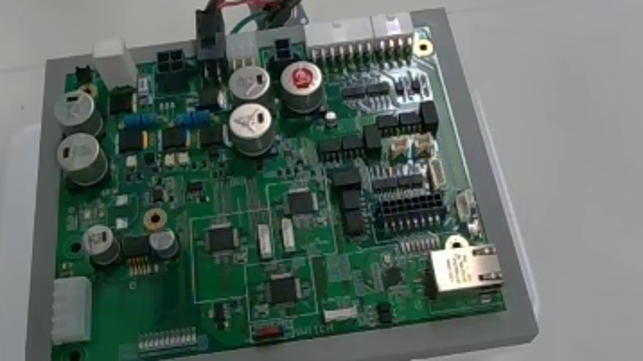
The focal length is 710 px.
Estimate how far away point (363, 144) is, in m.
0.30
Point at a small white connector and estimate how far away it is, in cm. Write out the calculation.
Location: (70, 300)
Endpoints: (71, 277), (71, 342)
Apparent size = 342 − 277 = 65 px
Actual size ≈ 2.5 cm
Distance = focal length × actual size ÷ apparent size = 710 × 2.5 ÷ 65 = 27.3 cm
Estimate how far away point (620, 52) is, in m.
0.50
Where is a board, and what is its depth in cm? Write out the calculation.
Location: (367, 202)
Endpoints: (58, 221), (472, 175)
Apparent size = √((472 − 58)² + (221 − 175)²) = 417 px
Actual size ≈ 17.4 cm
Distance = focal length × actual size ÷ apparent size = 710 × 17.4 ÷ 417 = 29.6 cm
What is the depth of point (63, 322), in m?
0.27
